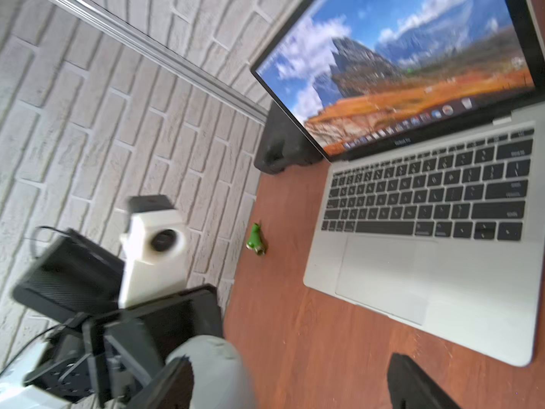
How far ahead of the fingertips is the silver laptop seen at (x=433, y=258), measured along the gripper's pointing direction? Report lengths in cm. Approximately 16.9 cm.
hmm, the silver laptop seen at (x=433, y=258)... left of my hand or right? Looks like right.
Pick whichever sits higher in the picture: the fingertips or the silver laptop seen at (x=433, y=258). The silver laptop seen at (x=433, y=258) is higher in the picture.
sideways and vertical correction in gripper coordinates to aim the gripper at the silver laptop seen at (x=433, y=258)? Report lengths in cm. It's 15.0 cm right and 6.4 cm down in the gripper's frame.
